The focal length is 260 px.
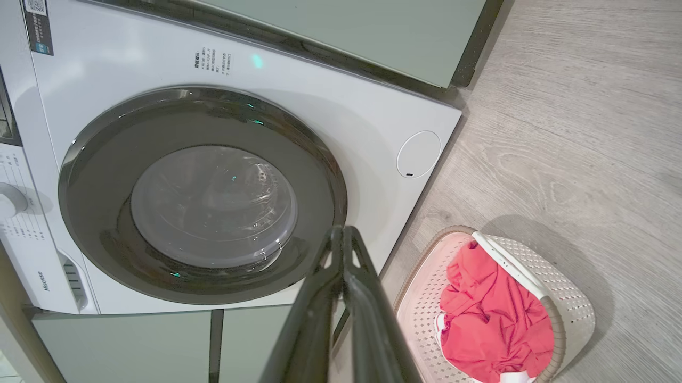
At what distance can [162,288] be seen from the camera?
0.541 metres

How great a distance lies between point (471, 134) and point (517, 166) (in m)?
0.134

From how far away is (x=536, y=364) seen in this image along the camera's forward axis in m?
0.348

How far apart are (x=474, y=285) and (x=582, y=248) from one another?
161 millimetres

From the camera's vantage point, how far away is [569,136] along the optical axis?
399mm

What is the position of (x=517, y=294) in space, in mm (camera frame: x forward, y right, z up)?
(387, 270, -159)

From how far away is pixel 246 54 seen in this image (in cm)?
39.4

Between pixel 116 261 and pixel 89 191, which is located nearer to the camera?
pixel 89 191

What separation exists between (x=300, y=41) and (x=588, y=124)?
462 millimetres

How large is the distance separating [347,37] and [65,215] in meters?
0.548

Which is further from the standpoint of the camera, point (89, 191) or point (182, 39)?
point (89, 191)

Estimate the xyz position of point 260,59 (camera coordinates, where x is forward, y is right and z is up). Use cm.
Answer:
(40.2, -12.2, 20.1)

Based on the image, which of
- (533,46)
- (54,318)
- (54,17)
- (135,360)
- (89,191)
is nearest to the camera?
(54,17)

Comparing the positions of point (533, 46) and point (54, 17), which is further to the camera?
point (533, 46)

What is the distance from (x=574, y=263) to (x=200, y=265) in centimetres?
68.7

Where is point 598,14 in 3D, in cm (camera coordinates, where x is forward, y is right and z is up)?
(37.5, 40.1, 27.1)

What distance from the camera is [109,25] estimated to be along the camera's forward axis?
1.088 ft

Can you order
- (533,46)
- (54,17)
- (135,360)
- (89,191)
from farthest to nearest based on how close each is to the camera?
1. (135,360)
2. (533,46)
3. (89,191)
4. (54,17)

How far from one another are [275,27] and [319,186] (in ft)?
0.916

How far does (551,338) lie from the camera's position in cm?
33.2

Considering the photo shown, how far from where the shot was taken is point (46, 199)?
0.413 m

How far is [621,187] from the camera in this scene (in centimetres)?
33.4

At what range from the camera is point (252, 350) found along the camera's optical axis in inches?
32.26
